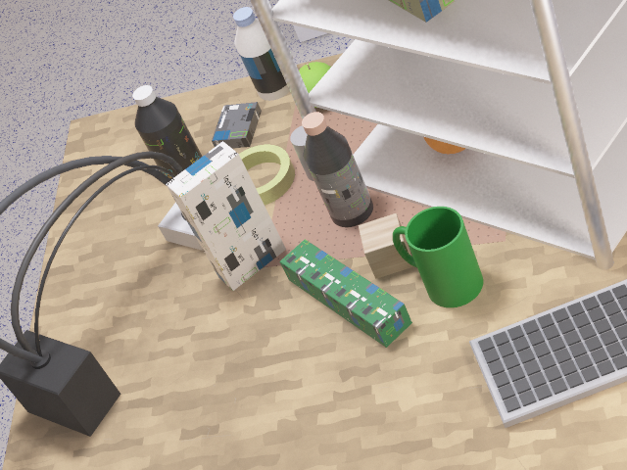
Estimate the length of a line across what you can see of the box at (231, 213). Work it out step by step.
Real span ≈ 9.8 cm
Opposite edges: (195, 234), (260, 197)
Span in pixels = √((260 − 195)² + (234 − 197)²) = 75 px
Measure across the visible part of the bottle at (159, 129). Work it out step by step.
Real span ≈ 6.5 cm
Opposite edges: (142, 139), (181, 118)
Span in pixels = √((181 − 142)² + (139 − 118)²) = 44 px
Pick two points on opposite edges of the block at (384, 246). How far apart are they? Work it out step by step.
Real span ≈ 7.2 cm
Opposite edges: (376, 219), (393, 272)
Span in pixels = √((393 − 376)² + (272 − 219)²) = 56 px
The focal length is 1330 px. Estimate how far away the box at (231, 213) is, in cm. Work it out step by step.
Depth = focal length × real span ÷ span in pixels = 1330 × 9.8 ÷ 75 = 173.8 cm
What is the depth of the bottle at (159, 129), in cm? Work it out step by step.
Depth = focal length × real span ÷ span in pixels = 1330 × 6.5 ÷ 44 = 196.5 cm
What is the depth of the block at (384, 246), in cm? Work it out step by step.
Depth = focal length × real span ÷ span in pixels = 1330 × 7.2 ÷ 56 = 171.0 cm
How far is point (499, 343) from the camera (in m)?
1.577
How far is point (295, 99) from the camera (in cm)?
176.1
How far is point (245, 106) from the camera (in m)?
2.022
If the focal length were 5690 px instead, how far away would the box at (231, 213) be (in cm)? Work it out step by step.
Depth = focal length × real span ÷ span in pixels = 5690 × 9.8 ÷ 75 = 743.5 cm
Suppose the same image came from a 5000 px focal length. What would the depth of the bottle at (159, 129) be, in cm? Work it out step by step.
Depth = focal length × real span ÷ span in pixels = 5000 × 6.5 ÷ 44 = 738.6 cm
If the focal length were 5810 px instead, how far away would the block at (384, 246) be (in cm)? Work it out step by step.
Depth = focal length × real span ÷ span in pixels = 5810 × 7.2 ÷ 56 = 747.0 cm
